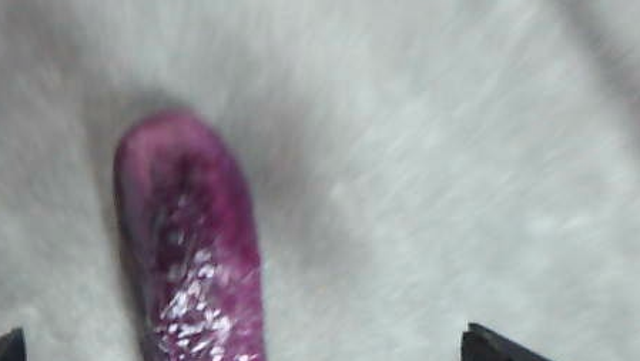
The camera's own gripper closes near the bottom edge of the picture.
Where is the eggplant relative to my fingertips, in my own frame? Left by 18 millimeters / up by 10 millimeters / forward by 65 millimeters
